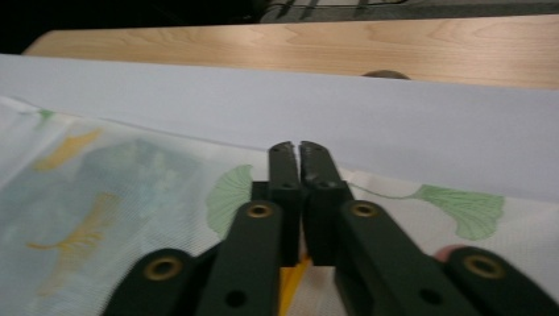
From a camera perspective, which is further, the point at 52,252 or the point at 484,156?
the point at 52,252

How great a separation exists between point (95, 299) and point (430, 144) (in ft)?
0.617

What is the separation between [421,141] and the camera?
150 mm

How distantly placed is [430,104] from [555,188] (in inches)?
2.63

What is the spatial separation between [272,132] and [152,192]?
0.082 meters

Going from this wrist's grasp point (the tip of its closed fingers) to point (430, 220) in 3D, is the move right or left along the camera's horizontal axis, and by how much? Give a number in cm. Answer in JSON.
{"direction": "right", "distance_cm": 5.9}

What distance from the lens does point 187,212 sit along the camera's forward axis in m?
0.162

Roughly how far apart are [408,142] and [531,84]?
88 millimetres

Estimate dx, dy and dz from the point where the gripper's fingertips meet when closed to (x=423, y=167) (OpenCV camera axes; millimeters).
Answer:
(63, -1, 30)

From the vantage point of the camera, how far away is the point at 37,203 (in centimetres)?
18.5

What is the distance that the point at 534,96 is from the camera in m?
0.144

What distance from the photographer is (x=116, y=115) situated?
0.255m

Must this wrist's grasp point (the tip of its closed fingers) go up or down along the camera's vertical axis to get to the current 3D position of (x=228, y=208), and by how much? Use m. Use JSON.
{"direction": "down", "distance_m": 0.022}

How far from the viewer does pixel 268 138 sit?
184 millimetres

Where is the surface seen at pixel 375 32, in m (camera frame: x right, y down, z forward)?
(0.078, -0.103, 0.233)

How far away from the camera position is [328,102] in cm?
18.5

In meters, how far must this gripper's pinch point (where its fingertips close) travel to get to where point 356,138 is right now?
0.064

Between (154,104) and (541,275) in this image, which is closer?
(541,275)

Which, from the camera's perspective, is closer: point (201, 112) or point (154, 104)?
point (201, 112)

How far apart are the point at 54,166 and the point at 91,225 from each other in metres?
0.076

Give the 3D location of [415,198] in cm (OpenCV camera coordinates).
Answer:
(6.5, 1.9, 13.6)

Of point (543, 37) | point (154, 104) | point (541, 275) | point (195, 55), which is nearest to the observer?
point (541, 275)

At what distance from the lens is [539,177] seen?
12.3 cm

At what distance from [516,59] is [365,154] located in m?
0.120

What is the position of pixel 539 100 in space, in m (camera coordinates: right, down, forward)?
(0.130, -0.028, 0.142)

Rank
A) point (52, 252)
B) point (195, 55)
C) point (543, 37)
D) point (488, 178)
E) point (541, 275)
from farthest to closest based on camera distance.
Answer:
point (195, 55) > point (543, 37) > point (52, 252) > point (488, 178) > point (541, 275)

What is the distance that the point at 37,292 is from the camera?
0.150 meters
